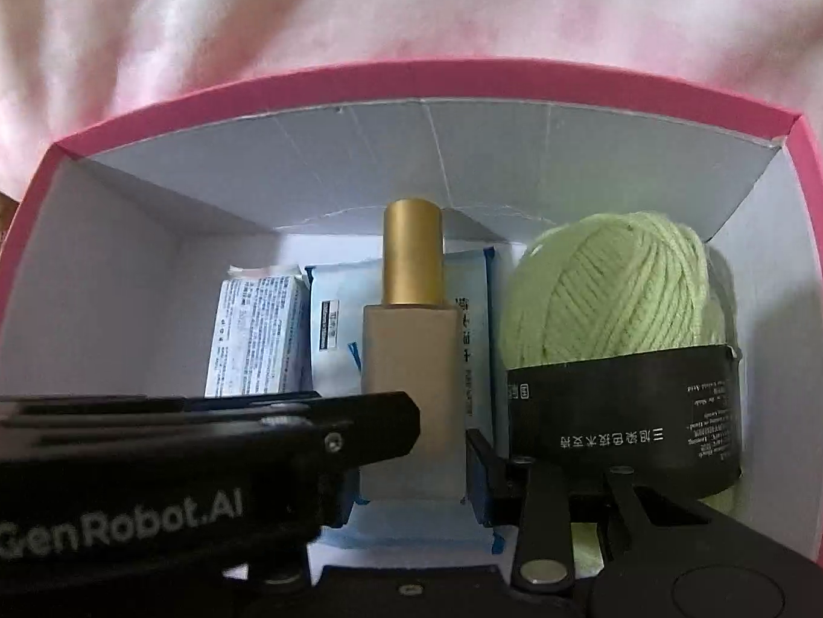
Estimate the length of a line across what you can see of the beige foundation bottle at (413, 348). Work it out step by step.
Real size ≈ 2.8 cm
Edges: (363, 348), (460, 349)
Size in pixels = √((460 − 363)² + (349 − 348)²) = 97 px
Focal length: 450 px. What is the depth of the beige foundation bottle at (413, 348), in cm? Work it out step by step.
Distance from the camera = focal length × real size / size in pixels = 450 × 2.8 / 97 = 13.0 cm
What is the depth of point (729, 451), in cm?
9.3
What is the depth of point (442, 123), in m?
0.12
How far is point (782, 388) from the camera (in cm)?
9.6
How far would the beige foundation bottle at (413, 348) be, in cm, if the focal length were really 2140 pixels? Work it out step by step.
Distance from the camera = focal length × real size / size in pixels = 2140 × 2.8 / 97 = 61.8 cm
